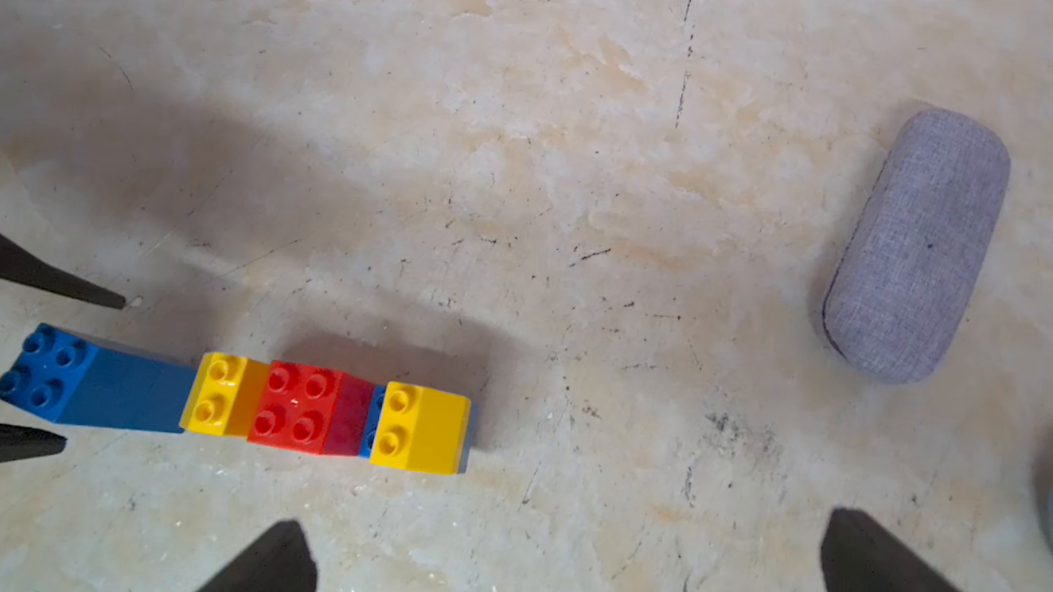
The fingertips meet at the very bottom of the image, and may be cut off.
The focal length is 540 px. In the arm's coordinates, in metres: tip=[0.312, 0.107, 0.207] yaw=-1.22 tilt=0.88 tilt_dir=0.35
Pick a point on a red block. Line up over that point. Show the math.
Red block: pixel (321, 408)
Where the gripper would land: (567, 529)
Gap right in the image ≈ -0.102 m
Gap up in the image ≈ 0.044 m
Image right, in the arm's axes = (cos(yaw), sin(yaw)) = (cos(-1.22), sin(-1.22)) = (0.344, -0.939)
Image up, in the arm's axes = (-sin(yaw), cos(yaw)) = (0.939, 0.344)
Move = gap right · image right + gap up · image up = -0.102 · (0.344, -0.939) + 0.044 · (0.939, 0.344) = (0.006, 0.111) m
Target = tip + move = (0.312, 0.107) + (0.006, 0.111) = (0.318, 0.218) m
Distance to move = √(0.006² + 0.111²) = 0.111 m
Lined up already (within 0.02 m)? 0.111 ≥ 0.02, so no
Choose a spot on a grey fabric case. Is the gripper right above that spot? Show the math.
Grey fabric case: pixel (918, 245)
Where the gripper would land: (567, 529)
Gap right in the image ≈ 0.186 m
Gap up in the image ≈ 0.129 m
Image right, in the arm's axes = (cos(yaw), sin(yaw)) = (cos(-1.22), sin(-1.22)) = (0.344, -0.939)
Image up, in the arm's axes = (-sin(yaw), cos(yaw)) = (0.939, 0.344)
Move = gap right · image right + gap up · image up = 0.186 · (0.344, -0.939) + 0.129 · (0.939, 0.344) = (0.185, -0.130) m
Target = tip + move = (0.312, 0.107) + (0.185, -0.130) = (0.497, -0.023) m
Distance to move = √(0.185² + (-0.130)²) = 0.226 m
Lined up (within 0.02 m)? 0.226 ≥ 0.02, so no
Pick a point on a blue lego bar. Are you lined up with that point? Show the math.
Blue lego bar: pixel (65, 379)
Where the gripper would land: (567, 529)
Gap right in the image ≈ -0.211 m
Gap up in the image ≈ 0.054 m
Image right, in the arm's axes = (cos(yaw), sin(yaw)) = (cos(-1.22), sin(-1.22)) = (0.344, -0.939)
Image up, in the arm's axes = (-sin(yaw), cos(yaw)) = (0.939, 0.344)
Move = gap right · image right + gap up · image up = -0.211 · (0.344, -0.939) + 0.054 · (0.939, 0.344) = (-0.022, 0.217) m
Target = tip + move = (0.312, 0.107) + (-0.022, 0.217) = (0.290, 0.324) m
Distance to move = √((-0.022)² + 0.217²) = 0.218 m
Lined up (within 0.02 m)? 0.218 ≥ 0.02, so no
